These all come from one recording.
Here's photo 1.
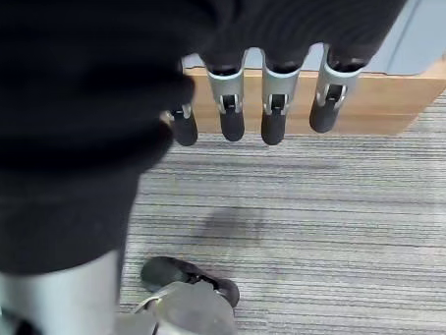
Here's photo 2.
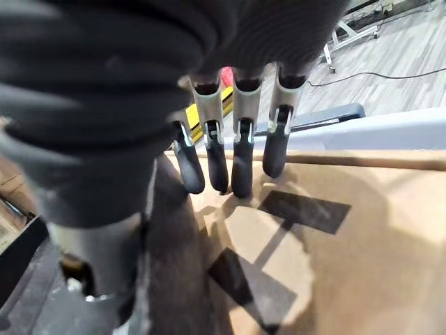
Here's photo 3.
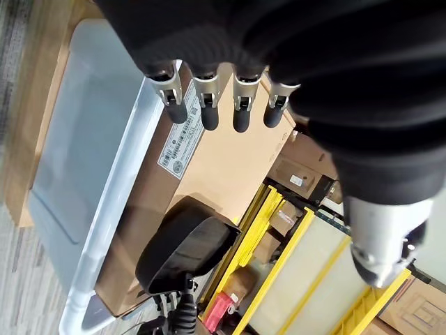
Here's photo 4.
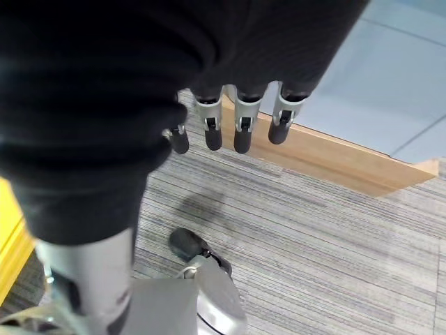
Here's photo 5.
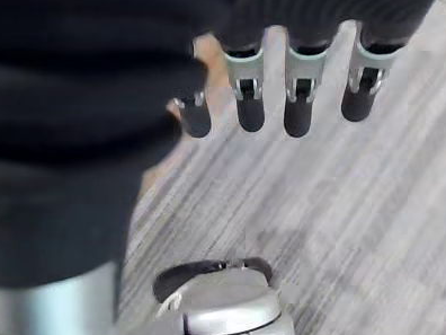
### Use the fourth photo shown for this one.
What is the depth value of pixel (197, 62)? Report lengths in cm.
about 6.7 cm

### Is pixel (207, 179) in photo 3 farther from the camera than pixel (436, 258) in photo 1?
no

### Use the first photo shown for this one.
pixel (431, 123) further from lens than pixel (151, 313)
yes

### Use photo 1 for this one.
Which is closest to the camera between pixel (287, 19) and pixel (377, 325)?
pixel (287, 19)

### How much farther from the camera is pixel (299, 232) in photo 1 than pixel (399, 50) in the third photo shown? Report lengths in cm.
54.1 cm

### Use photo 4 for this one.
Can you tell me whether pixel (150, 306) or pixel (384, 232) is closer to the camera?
pixel (150, 306)

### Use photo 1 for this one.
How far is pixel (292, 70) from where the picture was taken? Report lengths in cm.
about 19.5 cm

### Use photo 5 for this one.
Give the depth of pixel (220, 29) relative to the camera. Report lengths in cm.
about 8.2 cm

